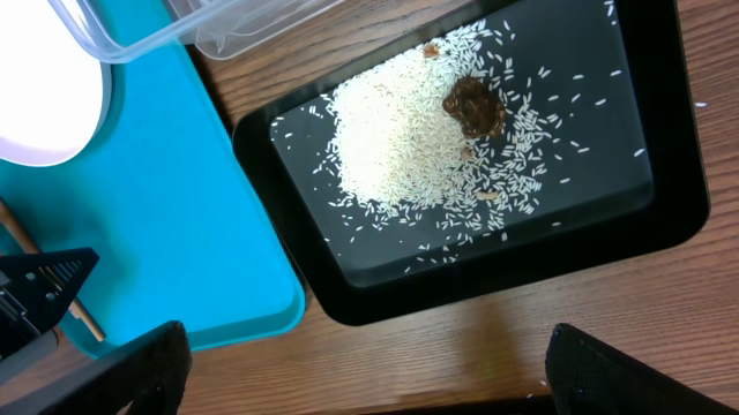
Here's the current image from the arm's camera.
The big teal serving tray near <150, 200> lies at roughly 34.2 centimeters from the camera.
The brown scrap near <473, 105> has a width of 2.9 centimeters.
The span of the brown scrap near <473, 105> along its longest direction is 4.5 centimeters.
